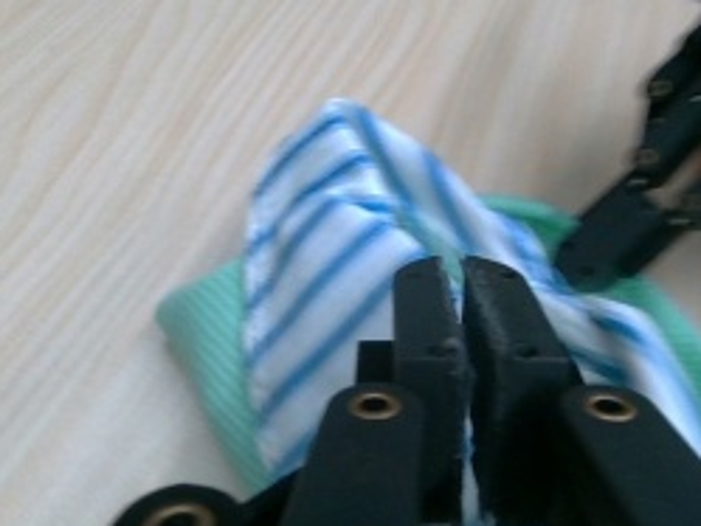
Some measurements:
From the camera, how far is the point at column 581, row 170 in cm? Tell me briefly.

Maybe 25.3 cm.

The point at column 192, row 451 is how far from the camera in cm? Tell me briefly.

About 17.8 cm.

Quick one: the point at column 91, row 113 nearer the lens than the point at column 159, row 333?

no

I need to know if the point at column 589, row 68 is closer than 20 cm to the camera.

no

